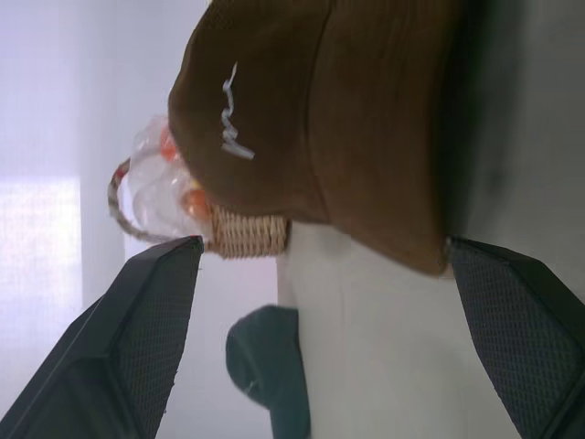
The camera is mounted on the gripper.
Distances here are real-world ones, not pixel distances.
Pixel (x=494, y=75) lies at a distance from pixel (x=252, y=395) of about 501 millimeters.
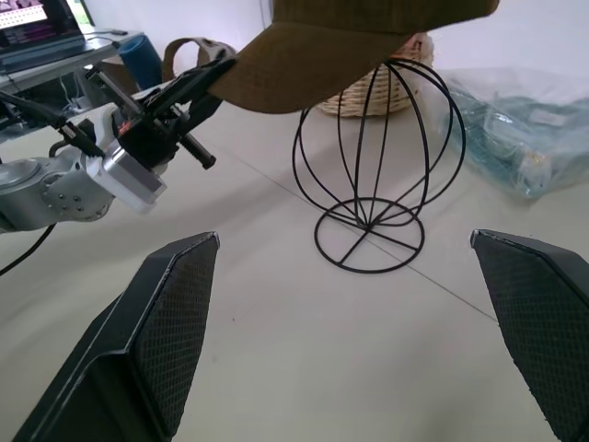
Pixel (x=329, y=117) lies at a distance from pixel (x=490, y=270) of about 609 millimeters.
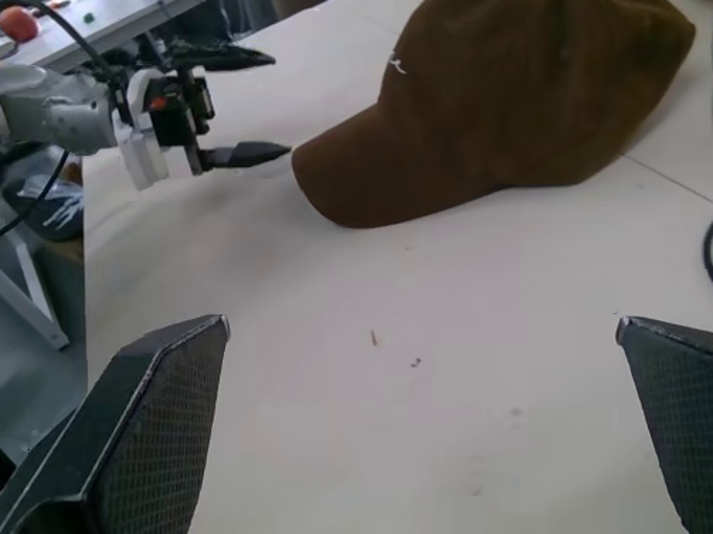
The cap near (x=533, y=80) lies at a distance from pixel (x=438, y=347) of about 189 millimeters.
